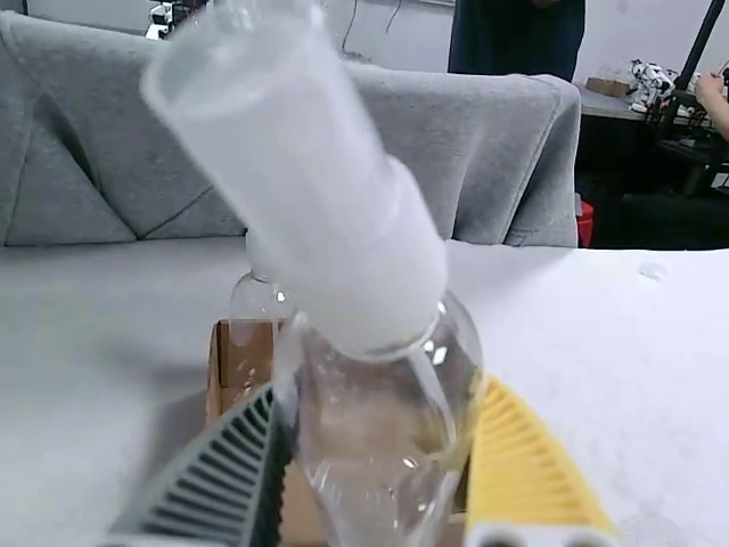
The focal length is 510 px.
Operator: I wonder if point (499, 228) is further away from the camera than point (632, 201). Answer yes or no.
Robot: no
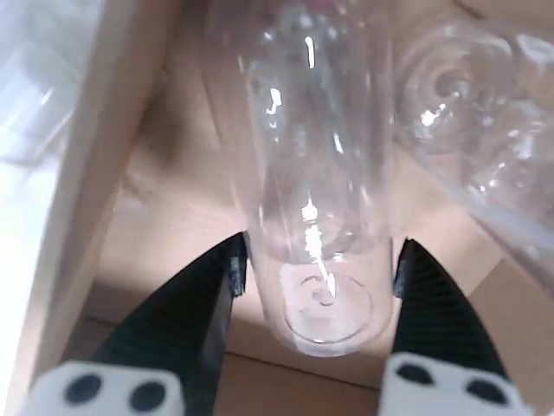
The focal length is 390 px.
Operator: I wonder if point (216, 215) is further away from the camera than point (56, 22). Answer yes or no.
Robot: yes
